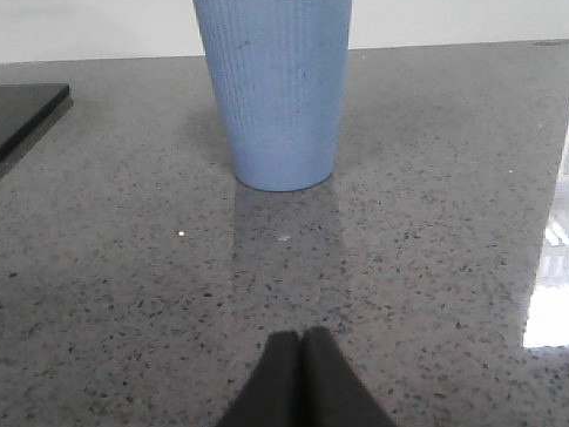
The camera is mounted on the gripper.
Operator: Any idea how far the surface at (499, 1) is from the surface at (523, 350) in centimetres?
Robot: 42.9
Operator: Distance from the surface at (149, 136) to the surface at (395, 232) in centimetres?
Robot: 19.7
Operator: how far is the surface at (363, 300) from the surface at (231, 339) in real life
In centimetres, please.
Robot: 5.4
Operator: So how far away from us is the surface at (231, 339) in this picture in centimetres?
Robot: 20.9
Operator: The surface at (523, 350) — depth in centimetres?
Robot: 19.8
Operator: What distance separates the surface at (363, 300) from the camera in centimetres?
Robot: 22.5
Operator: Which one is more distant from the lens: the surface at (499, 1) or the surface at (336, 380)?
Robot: surface at (499, 1)
